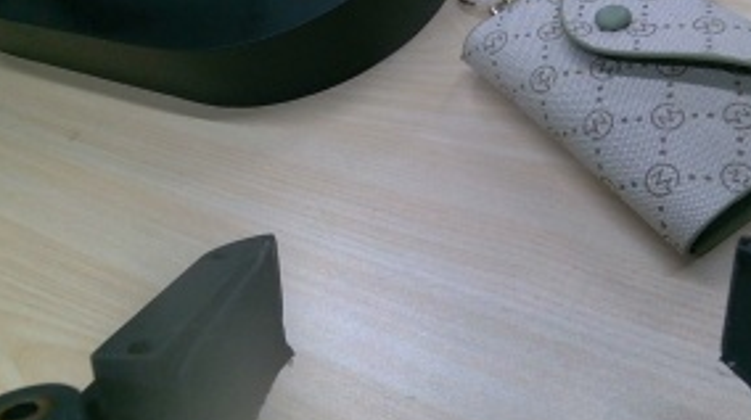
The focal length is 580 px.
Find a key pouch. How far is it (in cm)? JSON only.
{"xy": [670, 99], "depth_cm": 15.4}
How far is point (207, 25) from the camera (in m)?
0.261
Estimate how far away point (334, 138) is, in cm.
20.5
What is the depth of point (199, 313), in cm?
7.2
